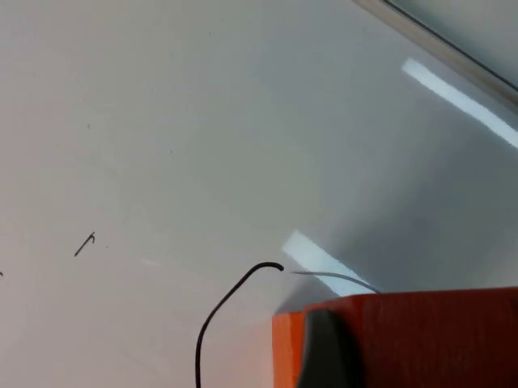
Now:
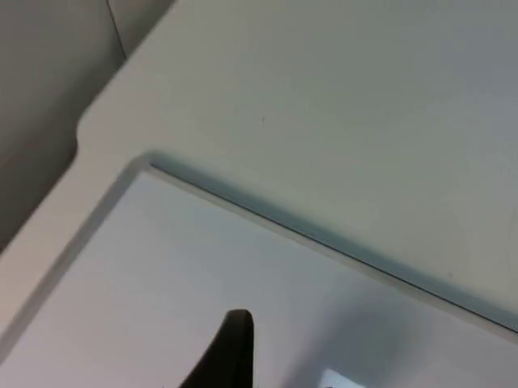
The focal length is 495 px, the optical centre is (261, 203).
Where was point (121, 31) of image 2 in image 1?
out of view
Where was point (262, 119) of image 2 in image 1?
out of view
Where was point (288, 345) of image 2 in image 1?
[334, 201]
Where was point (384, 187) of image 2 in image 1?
out of view
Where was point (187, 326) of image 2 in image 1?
[154, 137]
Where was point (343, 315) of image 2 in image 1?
[437, 166]
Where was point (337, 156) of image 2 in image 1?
out of view
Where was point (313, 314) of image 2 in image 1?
[385, 156]
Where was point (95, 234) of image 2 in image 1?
out of view
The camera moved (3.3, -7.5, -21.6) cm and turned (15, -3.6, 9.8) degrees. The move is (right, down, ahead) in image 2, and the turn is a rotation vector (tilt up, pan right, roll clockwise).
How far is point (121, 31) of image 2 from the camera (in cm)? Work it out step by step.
In image 1: out of view, so can't triangulate
Estimated depth ≈ 64.1 cm
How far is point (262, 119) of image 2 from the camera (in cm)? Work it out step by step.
In image 1: out of view, so can't triangulate
Estimated depth ≈ 58.7 cm
